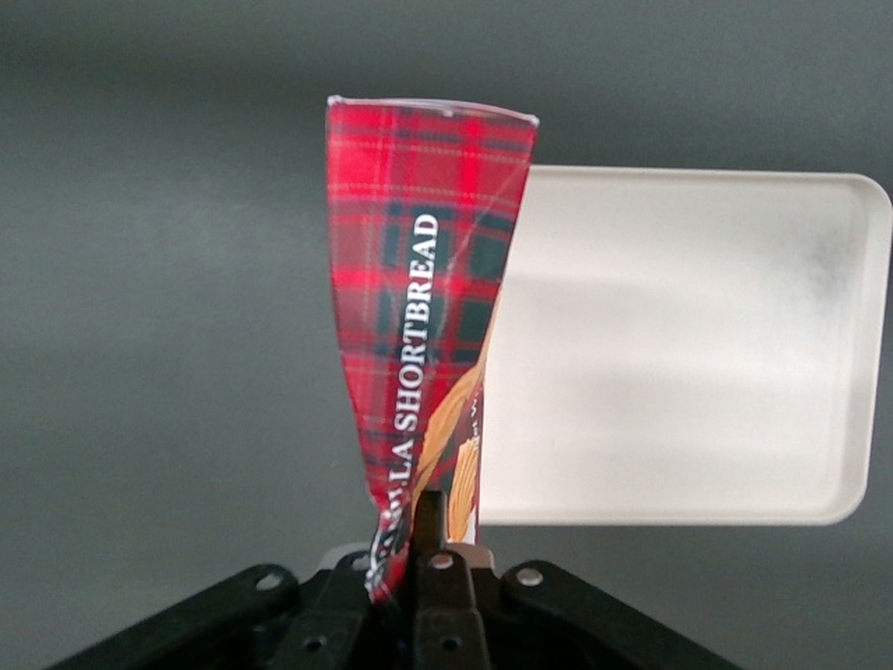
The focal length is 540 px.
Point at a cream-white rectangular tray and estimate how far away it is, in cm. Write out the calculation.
Pixel: (687, 342)
Edges: (681, 522), (691, 172)
Size in pixels = sqrt((691 - 681)^2 + (522 - 172)^2) = 350 px
Actual size ≈ 26.9 cm
Depth = focal length * actual size / size in pixels = 540 * 26.9 / 350 = 41.5 cm
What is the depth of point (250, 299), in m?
0.41
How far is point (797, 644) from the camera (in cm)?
44.2
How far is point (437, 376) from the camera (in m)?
0.10
